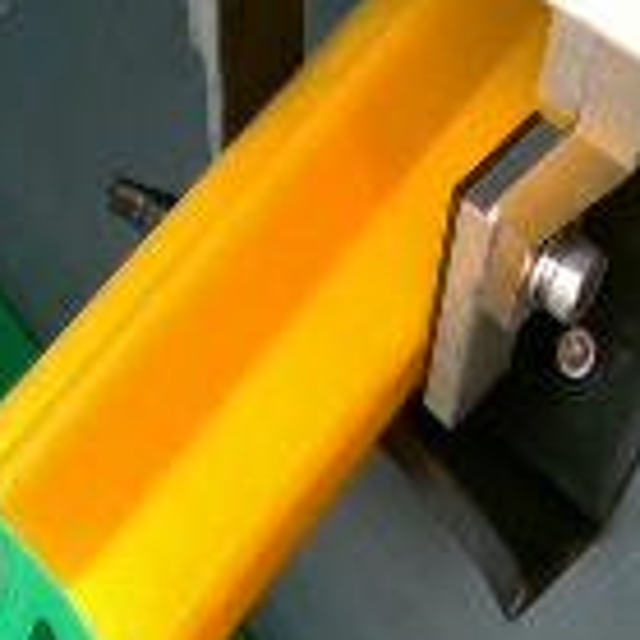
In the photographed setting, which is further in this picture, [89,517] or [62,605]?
[62,605]

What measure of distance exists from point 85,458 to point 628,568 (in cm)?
13.9

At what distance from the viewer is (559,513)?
0.17 meters

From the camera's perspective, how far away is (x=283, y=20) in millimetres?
162

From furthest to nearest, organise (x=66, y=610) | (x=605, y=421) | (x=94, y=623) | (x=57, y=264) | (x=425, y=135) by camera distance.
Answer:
(x=57, y=264)
(x=66, y=610)
(x=605, y=421)
(x=425, y=135)
(x=94, y=623)

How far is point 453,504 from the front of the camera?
0.14m

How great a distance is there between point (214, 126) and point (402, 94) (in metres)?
0.04

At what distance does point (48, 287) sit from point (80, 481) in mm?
200

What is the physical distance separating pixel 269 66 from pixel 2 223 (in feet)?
0.66

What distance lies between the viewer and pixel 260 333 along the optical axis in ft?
0.44

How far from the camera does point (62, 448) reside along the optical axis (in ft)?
0.39

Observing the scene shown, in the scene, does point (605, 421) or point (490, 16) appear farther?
point (605, 421)

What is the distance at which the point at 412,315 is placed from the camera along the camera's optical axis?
13.5 cm

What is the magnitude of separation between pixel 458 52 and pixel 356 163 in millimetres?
31

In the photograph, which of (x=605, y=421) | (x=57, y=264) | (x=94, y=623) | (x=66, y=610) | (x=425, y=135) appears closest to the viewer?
(x=94, y=623)

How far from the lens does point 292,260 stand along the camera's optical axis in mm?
137

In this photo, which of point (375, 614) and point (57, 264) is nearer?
point (375, 614)

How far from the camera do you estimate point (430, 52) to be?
0.15 metres

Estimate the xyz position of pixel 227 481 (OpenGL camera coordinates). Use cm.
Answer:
(-1.6, -2.1, -12.5)

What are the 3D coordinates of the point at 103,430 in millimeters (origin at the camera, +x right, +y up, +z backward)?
(-37, -14, -120)

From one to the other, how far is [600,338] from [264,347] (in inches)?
3.76

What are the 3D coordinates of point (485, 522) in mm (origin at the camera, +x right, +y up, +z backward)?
(32, -29, -137)

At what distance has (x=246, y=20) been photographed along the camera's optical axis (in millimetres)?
156
